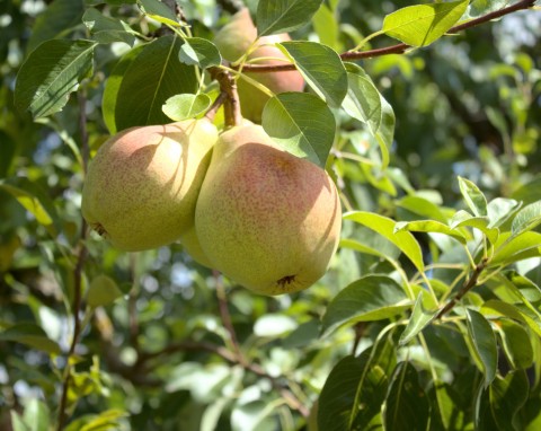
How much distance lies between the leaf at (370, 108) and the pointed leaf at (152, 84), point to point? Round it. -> About 13 cm.
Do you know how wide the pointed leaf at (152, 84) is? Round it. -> roughly 4 cm
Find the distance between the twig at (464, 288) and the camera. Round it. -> Estimated at 65 cm.
